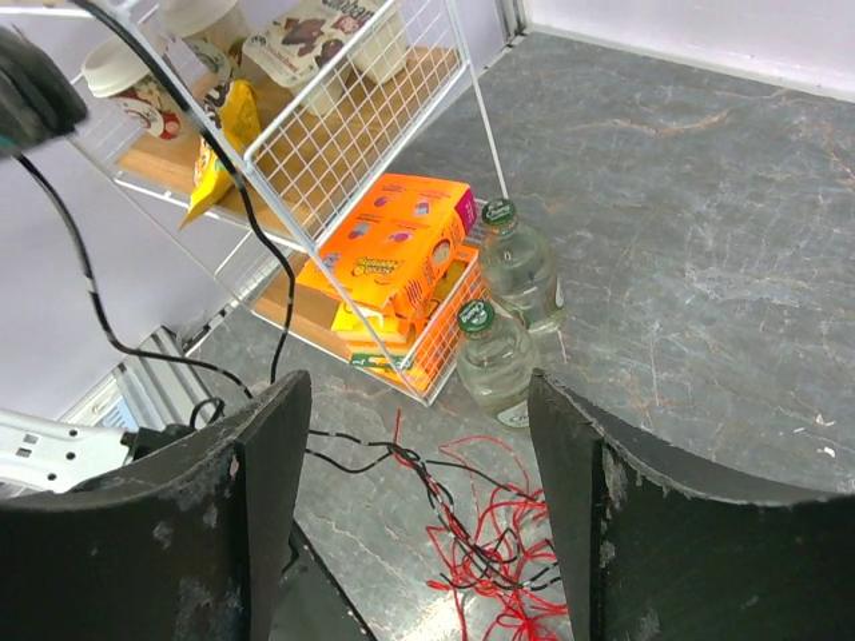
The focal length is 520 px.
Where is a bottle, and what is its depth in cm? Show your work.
Location: (497, 357)
Endpoints: (457, 362), (536, 365)
Size in the image = √((536 − 457)² + (365 − 362)²) = 79 px
Physical size ≈ 6.0 cm
Distance = focal length × physical size / size in the image = 520 × 6.0 / 79 = 39.5 cm
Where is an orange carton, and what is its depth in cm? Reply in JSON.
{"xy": [393, 247], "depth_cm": 44.8}
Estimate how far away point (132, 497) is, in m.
0.067
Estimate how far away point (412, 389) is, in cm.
49.0
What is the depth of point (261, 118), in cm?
40.3
